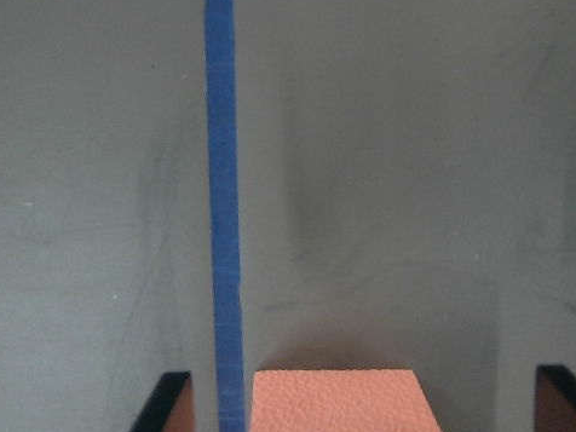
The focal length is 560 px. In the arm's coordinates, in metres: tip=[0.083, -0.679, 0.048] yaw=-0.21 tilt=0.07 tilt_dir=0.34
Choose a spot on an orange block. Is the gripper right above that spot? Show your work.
Orange block: pixel (314, 418)
Spot straight below the gripper: (344, 327)
Error right in the picture ≈ -0.013 m
Error up in the picture ≈ -0.017 m
Picture right, in the arm's axes = (cos(yaw), sin(yaw)) = (cos(-0.21), sin(-0.21)) = (0.978, -0.208)
Picture up, in the arm's axes = (-sin(yaw), cos(yaw)) = (0.208, 0.978)
Move = error right × picture right + error up × picture up = -0.013 × (0.978, -0.208) + (-0.017) × (0.208, 0.978) = (-0.016, -0.014) m
Goal = tip + move = (0.083, -0.679) + (-0.016, -0.014) = (0.067, -0.693) m
Distance to move = √((-0.016)² + (-0.014)²) = 0.021 m
Lined up (within 0.02 m)? 0.021 ≥ 0.02, so no
